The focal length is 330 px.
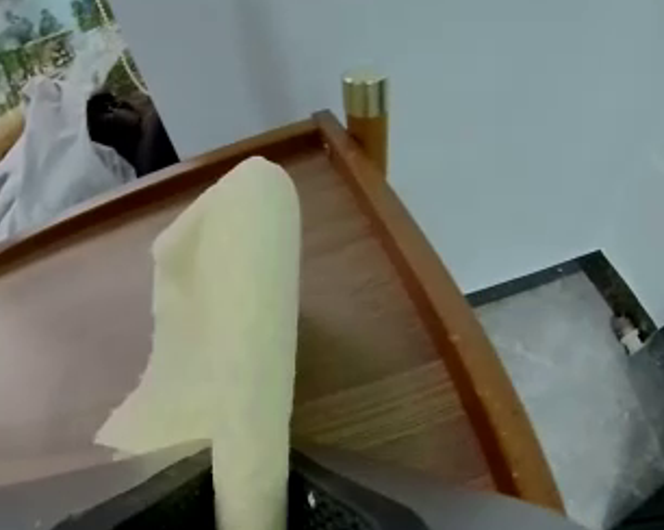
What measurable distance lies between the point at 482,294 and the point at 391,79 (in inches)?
24.72

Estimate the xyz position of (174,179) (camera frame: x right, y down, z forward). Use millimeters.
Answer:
(-94, -54, 182)

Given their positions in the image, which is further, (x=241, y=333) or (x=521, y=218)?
(x=521, y=218)

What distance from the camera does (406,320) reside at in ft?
0.417

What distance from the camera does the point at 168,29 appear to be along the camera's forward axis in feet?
0.788

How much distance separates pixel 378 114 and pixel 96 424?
0.666ft

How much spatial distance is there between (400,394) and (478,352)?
0.097 feet

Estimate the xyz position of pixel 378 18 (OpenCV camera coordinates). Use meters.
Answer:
(0.062, -0.262, 0.315)

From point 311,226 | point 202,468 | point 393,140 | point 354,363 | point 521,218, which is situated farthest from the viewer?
point 521,218

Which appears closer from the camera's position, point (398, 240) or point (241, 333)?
point (241, 333)

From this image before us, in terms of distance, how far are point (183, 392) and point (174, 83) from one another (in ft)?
0.985

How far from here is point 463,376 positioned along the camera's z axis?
0.103 m

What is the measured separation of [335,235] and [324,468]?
10.4cm

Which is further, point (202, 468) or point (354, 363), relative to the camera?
point (354, 363)

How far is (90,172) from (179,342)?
31.7 cm

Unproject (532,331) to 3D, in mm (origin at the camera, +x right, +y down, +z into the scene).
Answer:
(537, 166, 836)

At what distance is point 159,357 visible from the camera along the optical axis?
0.397ft

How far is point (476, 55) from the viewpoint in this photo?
1.259 ft

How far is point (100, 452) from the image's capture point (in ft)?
0.350

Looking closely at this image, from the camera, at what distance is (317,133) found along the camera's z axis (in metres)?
0.194

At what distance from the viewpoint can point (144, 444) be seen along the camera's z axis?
0.108 meters

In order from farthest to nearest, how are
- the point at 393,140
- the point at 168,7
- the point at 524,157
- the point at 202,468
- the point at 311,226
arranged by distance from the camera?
the point at 524,157 → the point at 393,140 → the point at 168,7 → the point at 311,226 → the point at 202,468

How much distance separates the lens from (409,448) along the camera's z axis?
10.0cm
